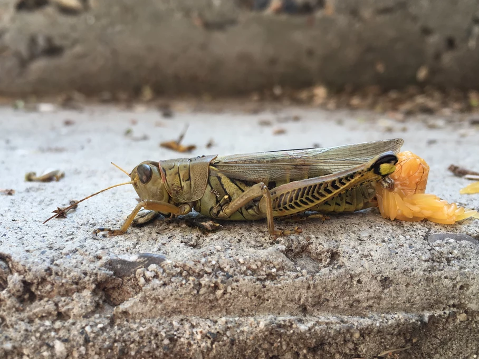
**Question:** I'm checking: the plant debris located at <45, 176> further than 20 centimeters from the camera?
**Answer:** no

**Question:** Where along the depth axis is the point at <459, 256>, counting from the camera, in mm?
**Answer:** around 91 millimeters

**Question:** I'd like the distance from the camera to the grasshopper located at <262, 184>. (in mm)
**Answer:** around 93 millimeters

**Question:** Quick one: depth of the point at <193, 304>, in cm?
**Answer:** around 8.7 centimeters

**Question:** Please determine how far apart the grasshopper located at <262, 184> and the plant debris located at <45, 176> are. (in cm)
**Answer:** around 5.5 centimeters

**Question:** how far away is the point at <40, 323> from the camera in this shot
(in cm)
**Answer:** around 8.3 centimeters

